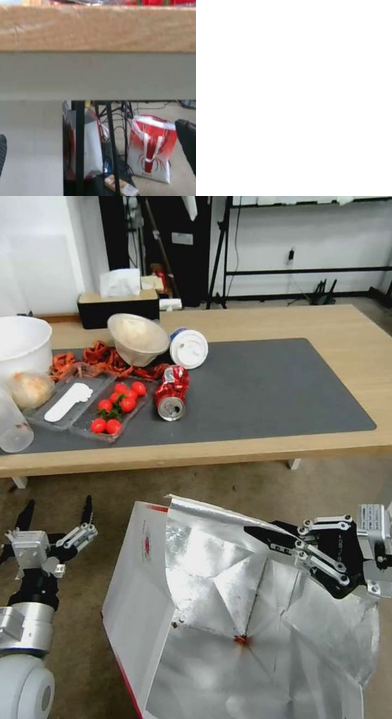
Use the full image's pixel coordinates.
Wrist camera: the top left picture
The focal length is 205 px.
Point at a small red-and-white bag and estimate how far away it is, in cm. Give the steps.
Position in the image: (150, 151)
Opposite edges: (128, 144), (172, 151)
Span in the image = √((172 - 128)² + (151 - 144)²) = 45 px
Actual span ≈ 27.1 cm
Distance = focal length × actual span / span in the image = 205 × 27.1 / 45 = 123.5 cm
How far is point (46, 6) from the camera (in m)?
0.122
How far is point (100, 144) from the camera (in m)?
1.118
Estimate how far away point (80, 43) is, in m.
0.126
